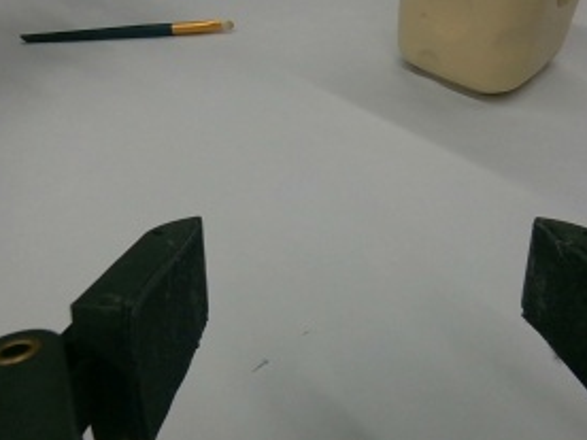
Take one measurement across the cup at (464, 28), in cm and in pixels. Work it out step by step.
True size ≈ 9.7 cm
Edge pixels: (398, 28), (568, 28)
Size in the image = 568 - 398 = 170 px
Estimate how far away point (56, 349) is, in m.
0.062
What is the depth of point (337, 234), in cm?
19.7
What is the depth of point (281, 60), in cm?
30.4
